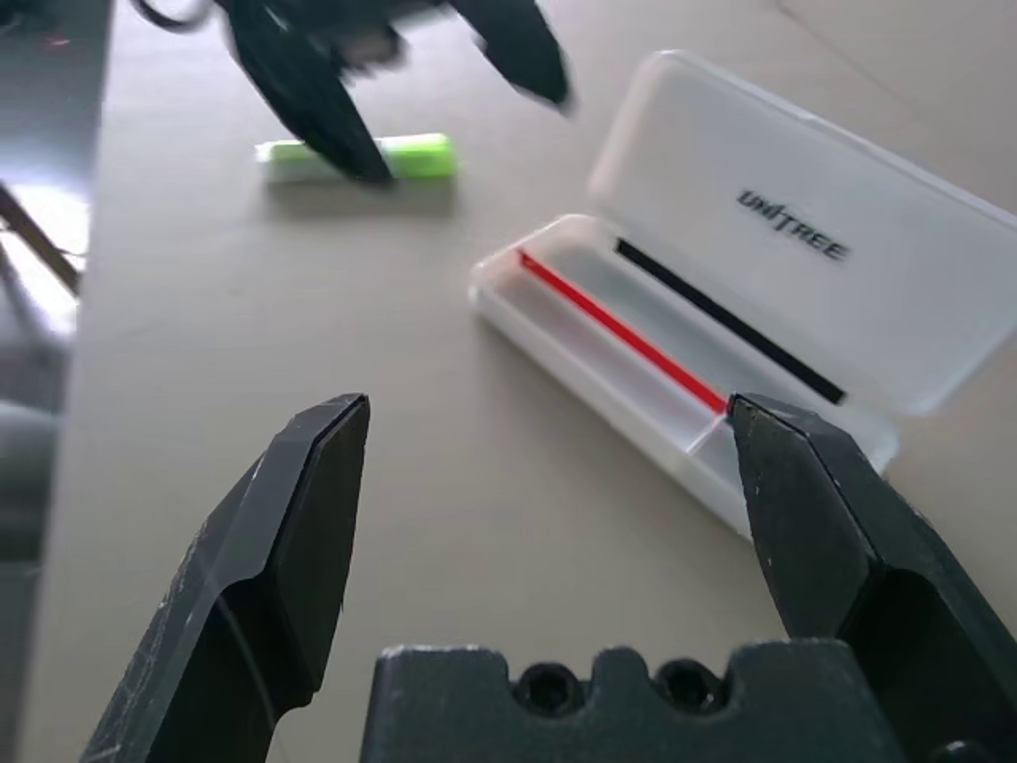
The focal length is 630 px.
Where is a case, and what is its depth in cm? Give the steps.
Position in the image: (749, 302)
Endpoints: (602, 148), (923, 413)
Size in pixels = √((923 - 602)² + (413 - 148)²) = 416 px
Real size ≈ 19.6 cm
Depth = focal length × real size / size in pixels = 630 × 19.6 / 416 = 29.7 cm
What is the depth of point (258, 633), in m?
0.078
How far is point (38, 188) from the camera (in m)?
1.430
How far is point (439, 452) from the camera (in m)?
0.258
